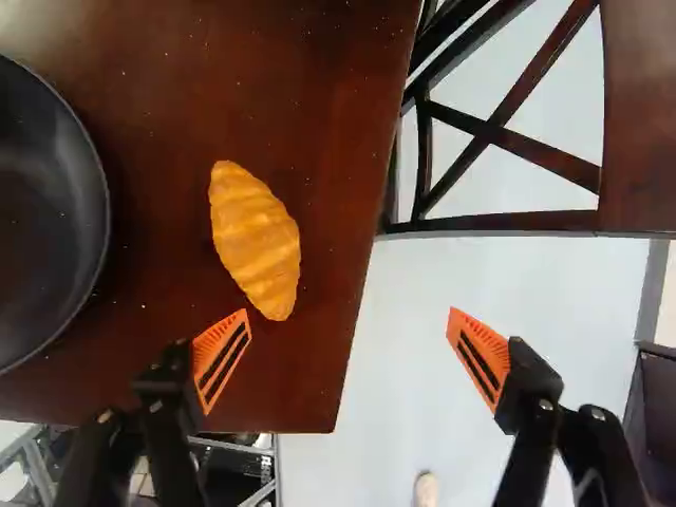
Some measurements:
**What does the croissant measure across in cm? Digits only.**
6.5

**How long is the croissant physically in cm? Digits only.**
12.5

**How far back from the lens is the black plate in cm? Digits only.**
19.1

